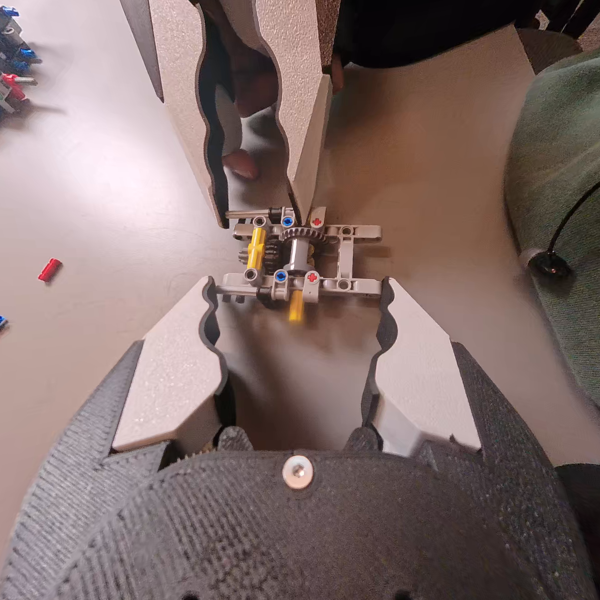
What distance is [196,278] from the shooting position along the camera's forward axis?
0.159m

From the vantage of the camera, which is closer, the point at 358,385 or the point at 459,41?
the point at 358,385

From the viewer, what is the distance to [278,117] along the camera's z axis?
0.116 meters

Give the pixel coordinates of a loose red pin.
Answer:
[49, 269]

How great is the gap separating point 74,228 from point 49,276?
0.120 feet

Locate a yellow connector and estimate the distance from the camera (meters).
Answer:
[256,248], 0.135 meters

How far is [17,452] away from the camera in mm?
134

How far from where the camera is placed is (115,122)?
0.654 ft

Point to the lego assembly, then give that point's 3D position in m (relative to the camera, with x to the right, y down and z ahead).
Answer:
(303, 256), at (0.002, -0.023, 0.132)

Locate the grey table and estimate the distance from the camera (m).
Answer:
(97, 194), 0.181 m

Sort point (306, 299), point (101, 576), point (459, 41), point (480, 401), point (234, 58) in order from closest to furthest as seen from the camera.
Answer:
point (101, 576)
point (480, 401)
point (306, 299)
point (234, 58)
point (459, 41)

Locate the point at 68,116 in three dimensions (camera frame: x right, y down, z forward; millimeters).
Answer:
(-187, -148, 203)

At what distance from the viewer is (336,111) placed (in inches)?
7.57

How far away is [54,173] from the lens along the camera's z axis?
0.188 m

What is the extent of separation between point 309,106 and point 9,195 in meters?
0.228

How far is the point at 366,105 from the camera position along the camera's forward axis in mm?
193

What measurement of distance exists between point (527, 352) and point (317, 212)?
138 mm

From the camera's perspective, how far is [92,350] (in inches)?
5.86

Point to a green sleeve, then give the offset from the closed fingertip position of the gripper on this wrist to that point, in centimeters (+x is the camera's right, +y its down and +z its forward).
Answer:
[558,194], offset (13.6, -4.1, -2.0)

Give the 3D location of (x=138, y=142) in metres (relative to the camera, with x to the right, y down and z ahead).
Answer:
(-0.124, -0.121, 0.193)

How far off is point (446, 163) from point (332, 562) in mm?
214

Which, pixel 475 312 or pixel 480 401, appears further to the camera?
pixel 475 312

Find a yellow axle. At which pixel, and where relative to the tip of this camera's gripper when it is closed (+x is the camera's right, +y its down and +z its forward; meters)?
(296, 307), offset (-0.002, 0.019, -0.021)
